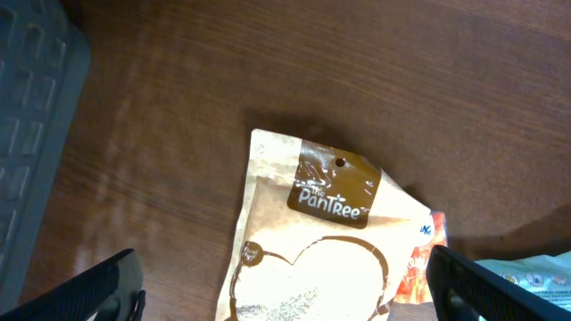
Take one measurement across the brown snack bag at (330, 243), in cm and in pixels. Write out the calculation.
True size ≈ 15.1 cm
Edge pixels: (237, 225), (407, 259)
Size in the image = √((407 - 237)² + (259 - 225)²) = 173 px
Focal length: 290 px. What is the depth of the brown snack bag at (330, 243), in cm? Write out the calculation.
Depth = focal length × true size / size in the image = 290 × 15.1 / 173 = 25.3 cm
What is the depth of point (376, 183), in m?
0.236
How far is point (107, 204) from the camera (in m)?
0.276
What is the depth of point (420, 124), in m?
0.271
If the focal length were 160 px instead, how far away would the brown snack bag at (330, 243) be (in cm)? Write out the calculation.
Depth = focal length × true size / size in the image = 160 × 15.1 / 173 = 14.0 cm
